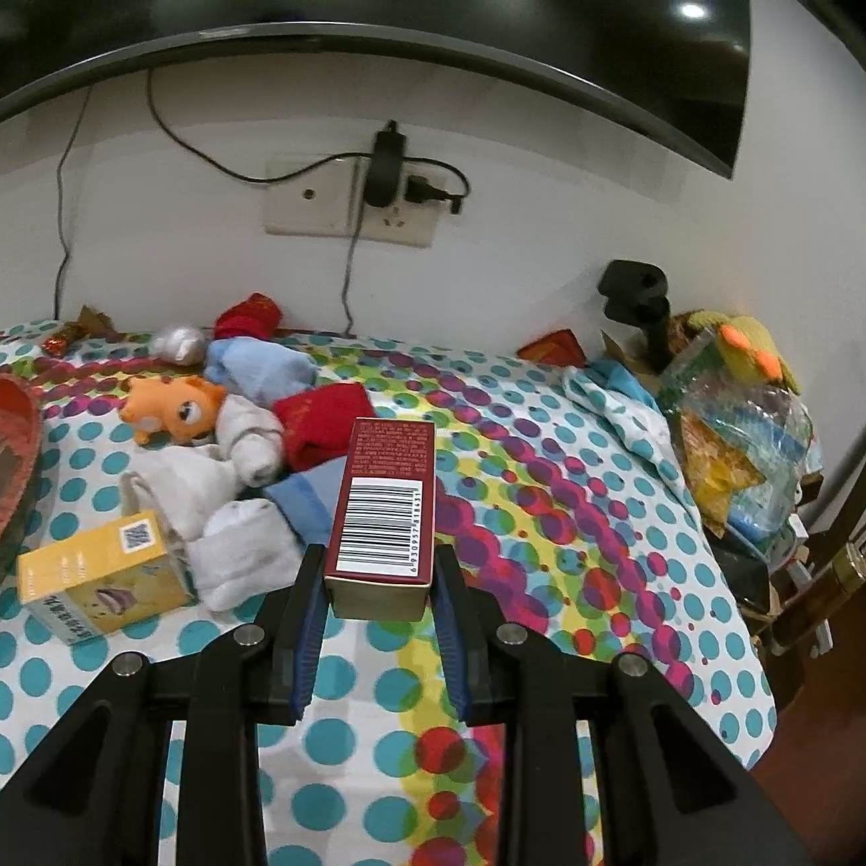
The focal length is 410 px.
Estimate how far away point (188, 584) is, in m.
0.199
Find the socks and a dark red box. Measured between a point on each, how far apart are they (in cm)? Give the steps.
Socks: at (242, 560), depth ≈ 18.6 cm
Dark red box: at (385, 513), depth ≈ 11.6 cm
Difference across the image ≈ 7.7 cm
Depth difference = 18.6 - 11.6 = 7.0 cm
Distance = √(difference across the image² + depth difference²) = √(7.7² + 7.0²) = 10.4 cm
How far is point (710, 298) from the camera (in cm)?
40.0
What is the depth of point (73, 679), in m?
0.146
